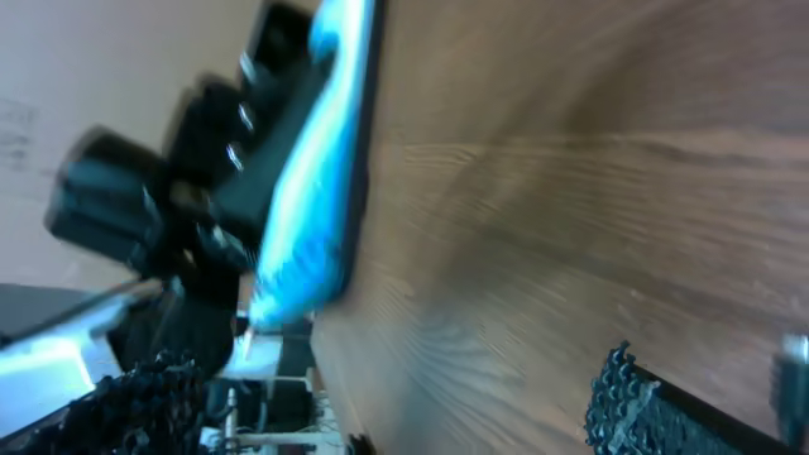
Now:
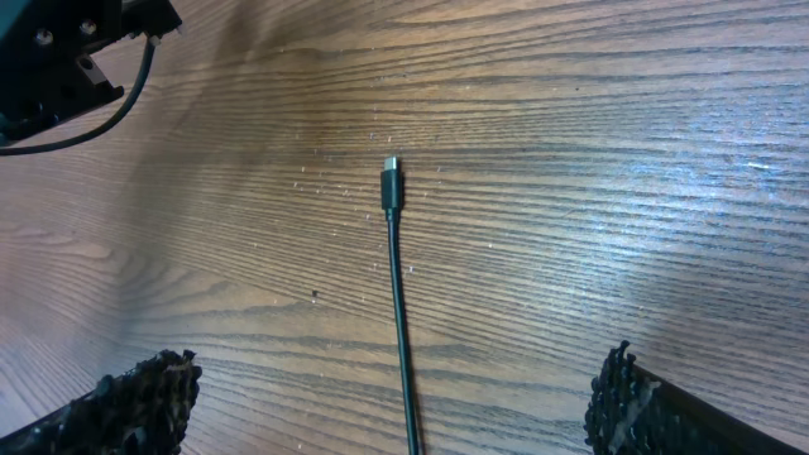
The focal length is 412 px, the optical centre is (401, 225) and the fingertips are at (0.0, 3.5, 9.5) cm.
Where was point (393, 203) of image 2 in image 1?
[797, 413]
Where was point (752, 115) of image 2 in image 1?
out of view
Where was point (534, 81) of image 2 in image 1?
out of view
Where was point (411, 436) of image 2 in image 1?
out of view
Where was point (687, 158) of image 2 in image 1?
out of view
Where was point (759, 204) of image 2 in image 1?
out of view
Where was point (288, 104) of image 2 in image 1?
[623, 207]
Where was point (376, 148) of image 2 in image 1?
[765, 308]
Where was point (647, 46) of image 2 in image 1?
out of view
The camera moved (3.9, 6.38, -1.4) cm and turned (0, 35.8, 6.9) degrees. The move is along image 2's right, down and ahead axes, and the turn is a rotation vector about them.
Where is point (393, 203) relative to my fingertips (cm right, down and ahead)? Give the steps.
Match in image 1: (797, 413)
Lens distortion: small
With the camera's turn undone = (797, 413) rotated by (0, -35.8, -6.9) degrees = (472, 338)
Disparity in y = 338 - 203 = 135 px
Pixels from centre = 338 - 225 = 113 px
Depth = (focal length * move down - pixels from centre * move ahead) / disparity = (412 * 6.38 - 113 * (-1.4)) / 135 = (2628.56 - (-158.2)) / 135 = 2786.76 / 135 = 20.6 cm
Right of the camera = (x - centre x) * depth / focal length = (393 - 401) * 20.6 / 412 = -0.4 cm
Down from the camera = (y - centre y) * depth / focal length = (203 - 225) * 20.6 / 412 = -1.1 cm
From the fingertips = (right, down, depth) - fingertips = (-0.4, -1.1, 20.6) - (0.0, 3.5, 9.5) = (-0.4, -4.6, 11.1) cm
Between the fingers? no
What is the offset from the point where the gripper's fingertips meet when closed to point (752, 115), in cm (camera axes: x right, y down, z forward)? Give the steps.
Match in image 1: out of view, so can't triangulate
Estimated depth ~ 13.9 cm
Right of the camera ~ 12.0 cm
Down from the camera ~ -3.8 cm
From the fingertips = (right, down, depth) - fingertips = (12.0, -3.8, 13.9) - (0.0, 3.5, 9.5) = (12.0, -7.3, 4.4) cm
Between the fingers? no
